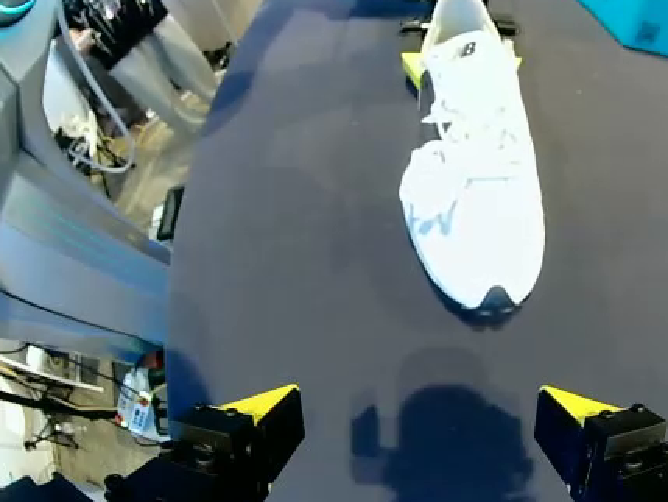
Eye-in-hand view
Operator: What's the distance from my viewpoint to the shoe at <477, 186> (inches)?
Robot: The shoe at <477, 186> sits about 7.7 in away.
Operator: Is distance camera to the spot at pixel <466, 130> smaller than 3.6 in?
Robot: No
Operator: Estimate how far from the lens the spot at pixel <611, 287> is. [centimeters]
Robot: 19.6 cm.
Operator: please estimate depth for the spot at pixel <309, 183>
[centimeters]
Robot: Roughly 32.6 cm.
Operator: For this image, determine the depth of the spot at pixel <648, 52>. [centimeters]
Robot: 26.4 cm from the camera.
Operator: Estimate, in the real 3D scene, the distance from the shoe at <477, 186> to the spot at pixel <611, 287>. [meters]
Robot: They're about 0.149 m apart.
